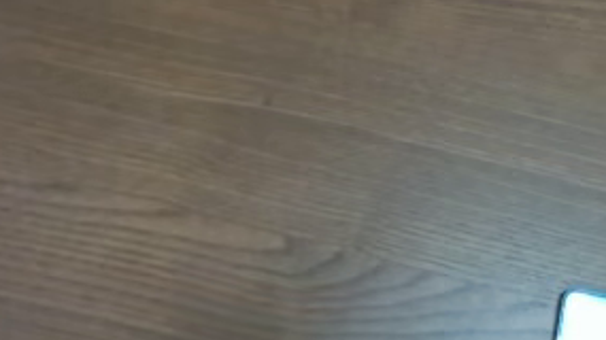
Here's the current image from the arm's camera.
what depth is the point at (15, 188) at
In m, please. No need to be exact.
0.51
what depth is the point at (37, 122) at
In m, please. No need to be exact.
0.53
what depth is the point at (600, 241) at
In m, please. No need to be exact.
0.47
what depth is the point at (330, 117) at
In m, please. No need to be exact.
0.51
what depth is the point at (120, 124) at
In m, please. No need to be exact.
0.52
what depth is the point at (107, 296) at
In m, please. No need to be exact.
0.49
